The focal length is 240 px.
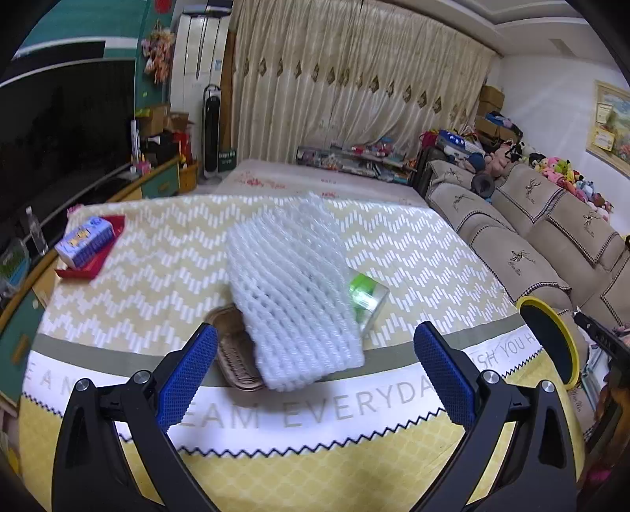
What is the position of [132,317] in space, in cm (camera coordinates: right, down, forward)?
(-15.8, 5.1, 16.4)

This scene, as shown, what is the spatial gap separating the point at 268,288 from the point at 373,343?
0.102 metres

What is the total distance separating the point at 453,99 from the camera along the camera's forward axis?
197.0 cm

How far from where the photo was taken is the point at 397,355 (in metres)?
0.185

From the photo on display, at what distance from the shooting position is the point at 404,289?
0.251 metres

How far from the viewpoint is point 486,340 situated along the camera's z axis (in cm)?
20.5

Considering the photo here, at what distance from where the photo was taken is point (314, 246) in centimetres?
16.9

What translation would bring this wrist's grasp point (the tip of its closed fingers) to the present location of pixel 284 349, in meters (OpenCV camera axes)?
(-0.016, 0.015, -0.002)

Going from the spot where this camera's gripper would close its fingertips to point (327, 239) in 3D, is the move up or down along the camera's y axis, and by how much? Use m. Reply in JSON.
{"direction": "up", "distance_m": 0.048}

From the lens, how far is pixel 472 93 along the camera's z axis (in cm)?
184.7

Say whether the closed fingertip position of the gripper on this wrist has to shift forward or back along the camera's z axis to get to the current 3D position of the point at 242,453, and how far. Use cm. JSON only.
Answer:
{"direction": "back", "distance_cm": 2.2}

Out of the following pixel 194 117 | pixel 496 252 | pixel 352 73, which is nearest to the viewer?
pixel 496 252

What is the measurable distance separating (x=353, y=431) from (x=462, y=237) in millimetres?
1633

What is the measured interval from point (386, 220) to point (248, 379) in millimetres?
290

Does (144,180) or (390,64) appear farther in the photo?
(390,64)

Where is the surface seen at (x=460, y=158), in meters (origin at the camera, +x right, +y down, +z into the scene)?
(1.383, -0.954, 1.833)

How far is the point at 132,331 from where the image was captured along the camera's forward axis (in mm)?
154

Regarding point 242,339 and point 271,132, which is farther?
point 271,132

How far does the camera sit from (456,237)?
34.8 centimetres

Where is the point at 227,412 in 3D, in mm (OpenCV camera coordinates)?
(-56, 100, 129)

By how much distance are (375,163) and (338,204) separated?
223.9cm

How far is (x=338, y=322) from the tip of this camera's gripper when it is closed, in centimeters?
1.7

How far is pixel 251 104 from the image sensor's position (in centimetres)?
216.4

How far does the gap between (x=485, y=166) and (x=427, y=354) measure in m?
2.485

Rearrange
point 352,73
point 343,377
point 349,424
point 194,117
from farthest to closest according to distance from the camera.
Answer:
1. point 352,73
2. point 194,117
3. point 343,377
4. point 349,424

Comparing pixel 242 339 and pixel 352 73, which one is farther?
pixel 352 73

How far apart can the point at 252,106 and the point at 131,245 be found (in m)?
2.579
